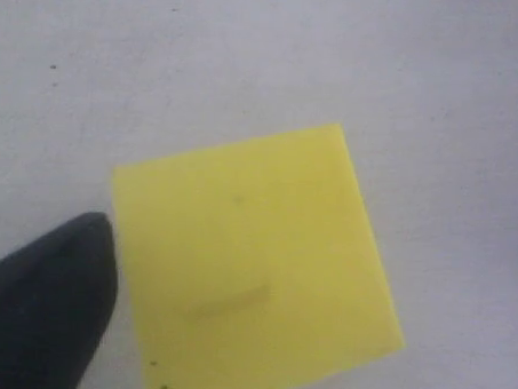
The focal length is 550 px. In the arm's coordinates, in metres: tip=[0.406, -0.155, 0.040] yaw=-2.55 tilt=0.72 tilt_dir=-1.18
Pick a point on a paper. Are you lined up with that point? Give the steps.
Paper: at (254, 271)
Going straight down, the gripper lands at: (318, 270)
Offset right in the image ≈ -0.016 m
Offset up in the image ≈ -0.001 m
Image right, in the arm's axes = (cos(yaw), sin(yaw)) = (cos(-2.55), sin(-2.55)) = (-0.830, -0.558)
Image up, in the arm's axes = (-sin(yaw), cos(yaw)) = (0.558, -0.830)
Move = offset right * image right + offset up * image up = -0.016 * (-0.830, -0.558) + (-0.001) * (0.558, -0.830) = (0.013, 0.010) m
Target = tip + move = (0.406, -0.155) + (0.013, 0.010) = (0.419, -0.145) m
Length of the move = sqrt(0.013^2 + 0.010^2) = 0.016 m
Lined up (within 0.02 m)? 0.016 < 0.02, so yes
